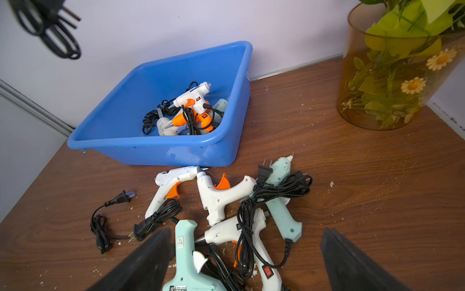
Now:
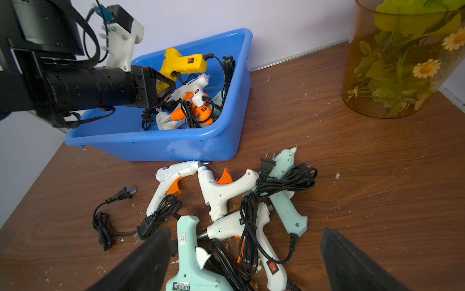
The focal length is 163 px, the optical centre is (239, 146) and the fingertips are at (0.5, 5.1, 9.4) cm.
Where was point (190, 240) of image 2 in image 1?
[187, 243]
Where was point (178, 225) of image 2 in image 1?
[176, 229]
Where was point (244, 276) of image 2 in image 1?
[240, 280]
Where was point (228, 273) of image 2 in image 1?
[225, 277]
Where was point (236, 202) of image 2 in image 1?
[234, 208]
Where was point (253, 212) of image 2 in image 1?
[250, 217]
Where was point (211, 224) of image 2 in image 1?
[209, 228]
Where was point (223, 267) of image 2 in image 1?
[220, 271]
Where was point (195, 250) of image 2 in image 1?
[192, 254]
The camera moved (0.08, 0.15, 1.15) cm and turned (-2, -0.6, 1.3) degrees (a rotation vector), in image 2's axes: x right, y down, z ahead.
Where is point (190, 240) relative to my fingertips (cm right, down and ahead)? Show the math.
Same point in image 1: (187, 243)
Lens distortion: small
Corrected for the turn = (187, 243) rotated by (2, 0.6, -1.3) degrees = (192, 236)
Parallax in y = 236 - 240 = -4 px, too small to triangulate
Estimated depth ≈ 25.7 cm
Right of the camera ≈ -7.8 cm
Down from the camera ≈ 13.8 cm
Offset = (right, down, depth) - fingertips = (-7.8, 13.8, 25.7) - (0.5, 5.1, 9.4) = (-8.3, 8.7, 16.3) cm
If I closed now, would that point be between the fingertips? no
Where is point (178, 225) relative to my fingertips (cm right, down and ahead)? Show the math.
Same point in image 1: (176, 229)
Lens distortion: small
Corrected for the turn = (176, 229) rotated by (2, 0.6, -1.3) degrees = (181, 223)
Parallax in x = 181 - 178 = 3 px, too small to triangulate
Estimated depth ≈ 27.1 cm
Right of the camera ≈ -10.1 cm
Down from the camera ≈ 12.2 cm
Offset = (right, down, depth) - fingertips = (-10.1, 12.2, 27.1) - (0.5, 5.1, 9.4) = (-10.6, 7.1, 17.7) cm
If I closed now, would that point be between the fingertips? no
